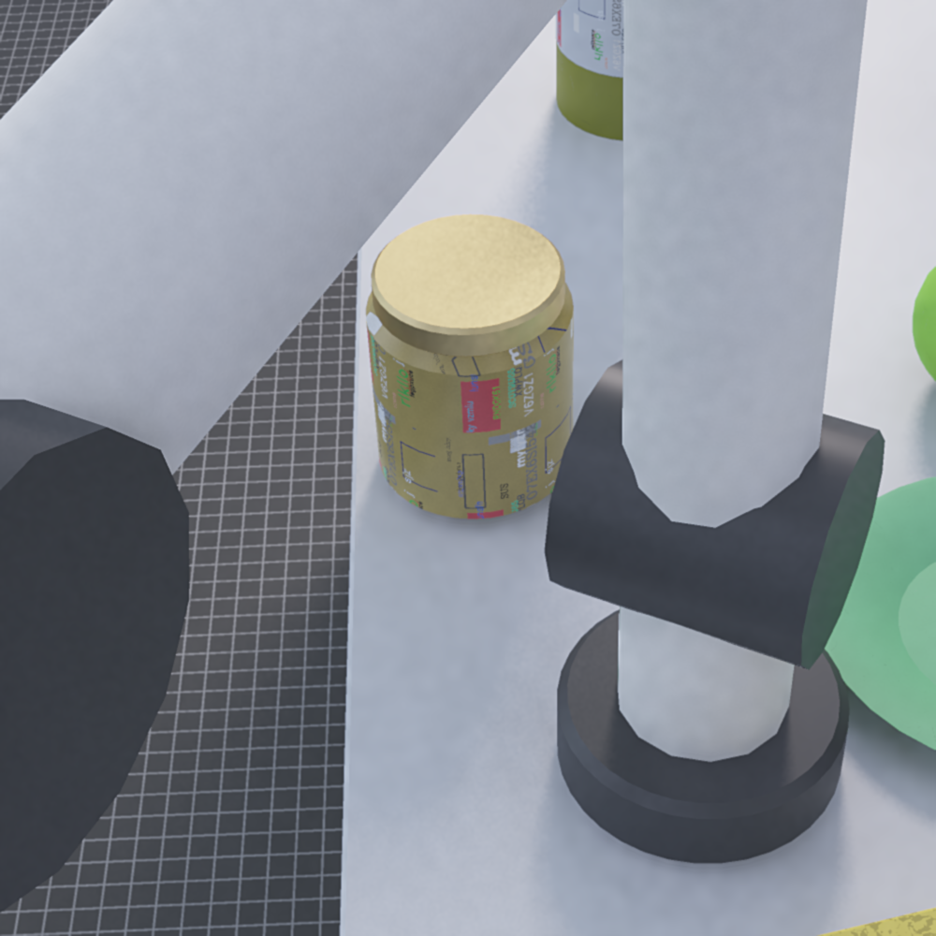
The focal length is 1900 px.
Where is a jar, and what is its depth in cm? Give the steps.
Location: (471, 364)
Opposite edges: (469, 214), (469, 518)
Apparent size = 518 - 214 = 304 px
Physical size ≈ 12.9 cm
Distance = focal length × physical size / apparent size = 1900 × 12.9 / 304 = 80.6 cm
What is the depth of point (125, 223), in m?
0.31
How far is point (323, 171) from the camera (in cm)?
32.9
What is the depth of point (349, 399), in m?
1.99
